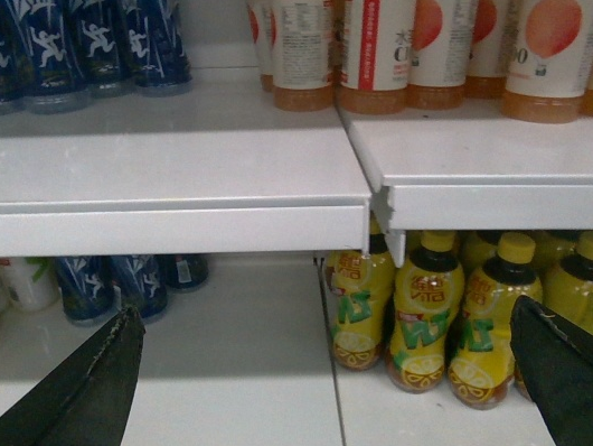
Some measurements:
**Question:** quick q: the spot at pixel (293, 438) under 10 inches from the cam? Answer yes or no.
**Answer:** no

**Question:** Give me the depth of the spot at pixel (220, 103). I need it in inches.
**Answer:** That's 19.4 inches.

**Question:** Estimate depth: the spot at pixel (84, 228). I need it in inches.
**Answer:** 11.4 inches.

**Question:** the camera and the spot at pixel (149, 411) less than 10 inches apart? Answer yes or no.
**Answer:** no

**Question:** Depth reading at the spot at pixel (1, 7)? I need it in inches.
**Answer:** Maybe 16.9 inches.

